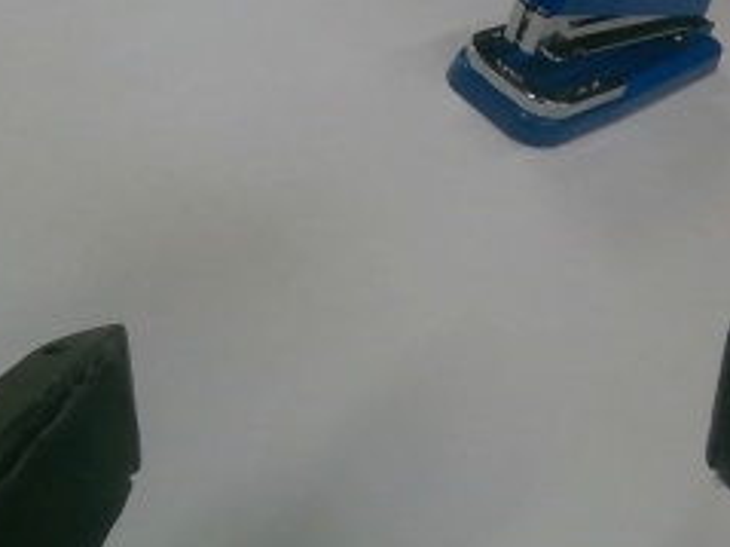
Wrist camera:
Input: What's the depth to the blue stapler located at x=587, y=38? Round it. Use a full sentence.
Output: The blue stapler located at x=587, y=38 is at a depth of 10 in.
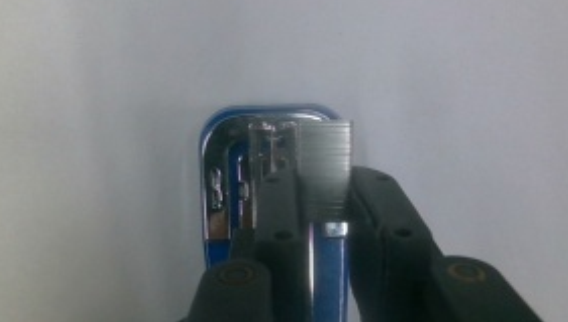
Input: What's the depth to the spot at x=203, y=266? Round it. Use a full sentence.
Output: The spot at x=203, y=266 is at a depth of 7 in.
